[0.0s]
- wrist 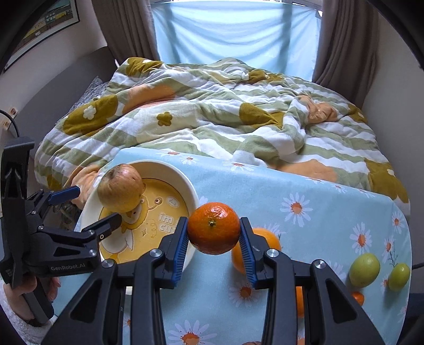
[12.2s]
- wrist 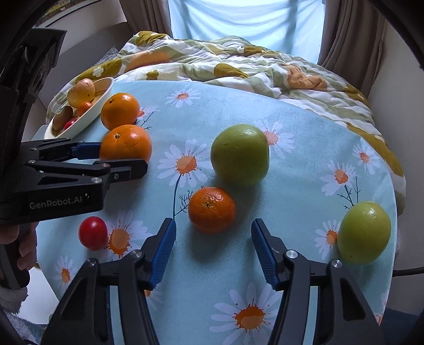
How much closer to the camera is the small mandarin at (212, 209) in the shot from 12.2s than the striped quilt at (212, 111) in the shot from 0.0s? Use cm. 48.9
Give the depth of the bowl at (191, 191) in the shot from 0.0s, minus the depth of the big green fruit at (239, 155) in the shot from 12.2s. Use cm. 9.8
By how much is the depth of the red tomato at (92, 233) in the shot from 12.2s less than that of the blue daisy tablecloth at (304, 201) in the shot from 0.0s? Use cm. 11.5
